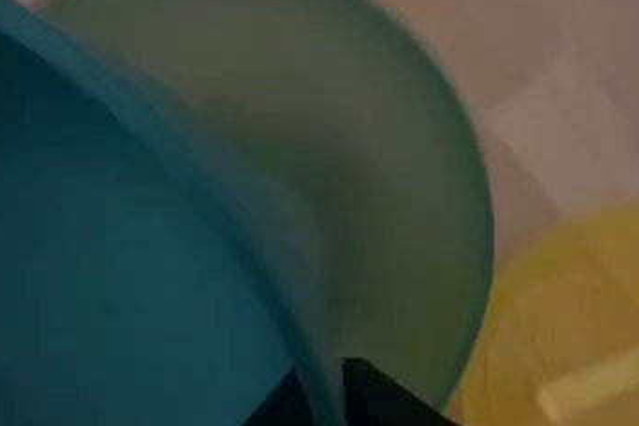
### What's the forward offset of the yellow bowl at column 618, row 359 from the fingertips along the tool axis? Report lengths in centimetres.
9.9 centimetres

### To center the gripper on the yellow bowl at column 618, row 359, go left or right?
Right

